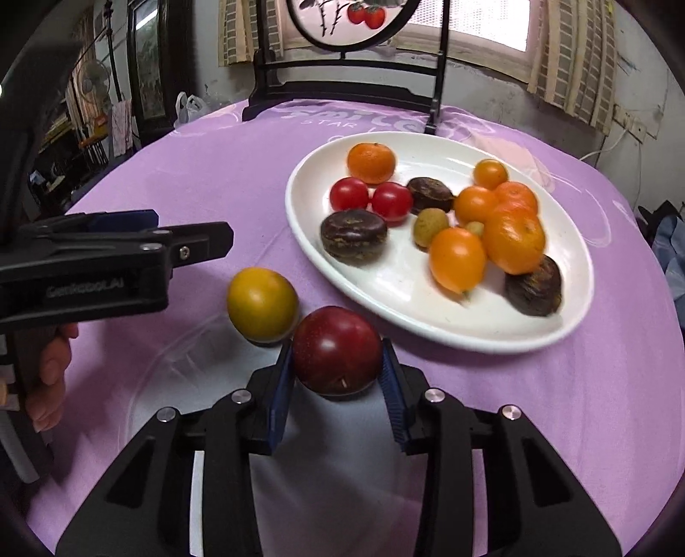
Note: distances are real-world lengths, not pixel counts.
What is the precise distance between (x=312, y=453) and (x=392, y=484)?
4.1cm

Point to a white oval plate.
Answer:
(385, 296)

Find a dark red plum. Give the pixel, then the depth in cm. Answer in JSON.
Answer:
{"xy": [336, 349], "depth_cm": 9.7}

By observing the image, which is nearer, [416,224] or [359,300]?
[359,300]

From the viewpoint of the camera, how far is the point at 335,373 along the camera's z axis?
0.10 metres

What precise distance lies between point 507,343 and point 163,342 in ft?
0.62

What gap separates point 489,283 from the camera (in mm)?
156

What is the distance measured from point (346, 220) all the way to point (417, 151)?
16.2 cm

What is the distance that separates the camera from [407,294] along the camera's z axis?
151mm

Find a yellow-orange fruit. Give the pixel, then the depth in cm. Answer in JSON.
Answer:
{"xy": [262, 303], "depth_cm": 12.0}

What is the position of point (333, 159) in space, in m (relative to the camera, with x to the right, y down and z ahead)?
(-0.006, -0.110, 0.224)

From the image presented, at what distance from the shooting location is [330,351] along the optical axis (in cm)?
9.7

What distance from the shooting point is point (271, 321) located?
12.0cm

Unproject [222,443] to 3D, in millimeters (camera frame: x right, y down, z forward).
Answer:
(-31, 43, 54)

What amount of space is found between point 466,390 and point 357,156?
0.19 meters

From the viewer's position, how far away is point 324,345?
0.323 ft

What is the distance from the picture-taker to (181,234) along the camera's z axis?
0.317ft

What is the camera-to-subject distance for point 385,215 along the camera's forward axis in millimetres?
180

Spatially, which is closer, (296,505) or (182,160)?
(296,505)

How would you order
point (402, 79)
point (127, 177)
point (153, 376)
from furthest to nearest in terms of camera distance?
point (402, 79)
point (127, 177)
point (153, 376)
